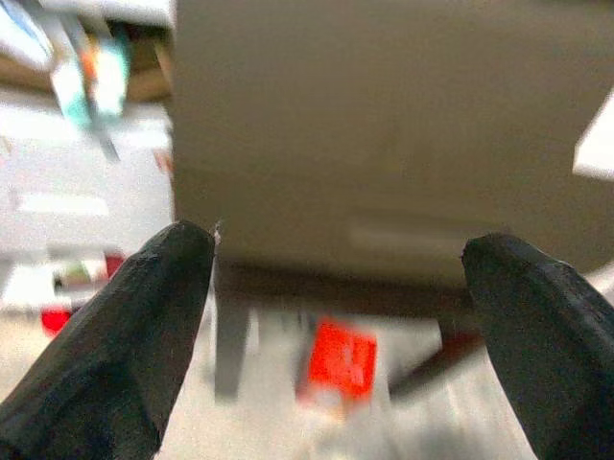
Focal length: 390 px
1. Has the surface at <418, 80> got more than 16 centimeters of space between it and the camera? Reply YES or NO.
YES
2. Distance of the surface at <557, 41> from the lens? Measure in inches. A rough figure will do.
In this image, the depth of the surface at <557, 41> is roughly 8 inches.
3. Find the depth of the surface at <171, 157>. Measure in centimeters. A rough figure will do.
Measured from the camera, the surface at <171, 157> is 23 centimeters away.
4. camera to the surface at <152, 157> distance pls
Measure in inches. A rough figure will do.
The camera is separated from the surface at <152, 157> by 19 inches.
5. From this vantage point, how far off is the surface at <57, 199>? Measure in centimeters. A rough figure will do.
Looking through the camera, the surface at <57, 199> is about 52 centimeters away.
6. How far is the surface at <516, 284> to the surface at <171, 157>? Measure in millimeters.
The distance separating the surface at <516, 284> and the surface at <171, 157> is roughly 198 millimeters.
